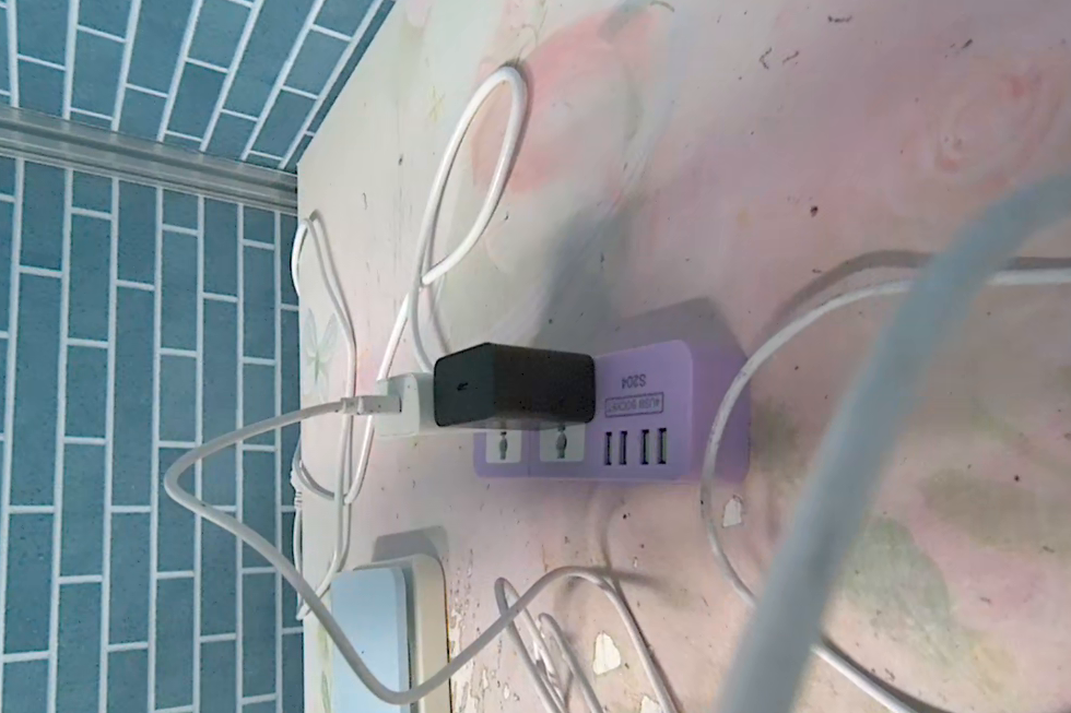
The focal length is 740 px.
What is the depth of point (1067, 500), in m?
0.192
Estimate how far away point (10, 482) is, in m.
0.675
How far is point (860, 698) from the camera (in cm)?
23.7
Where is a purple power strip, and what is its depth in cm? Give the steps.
Location: (657, 383)
Edge pixels: (608, 354), (608, 480)
Apparent span = 480 - 354 = 126 px
Real span ~ 4.8 cm
Depth = focal length * real span / apparent span = 740 * 4.8 / 126 = 28.2 cm
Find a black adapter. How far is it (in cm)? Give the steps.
Location: (518, 388)
Edge pixels: (432, 384), (595, 389)
Apparent span = sqrt((595 - 432)**2 + (389 - 384)**2) = 163 px
Real span ~ 6.8 cm
Depth = focal length * real span / apparent span = 740 * 6.8 / 163 = 30.9 cm
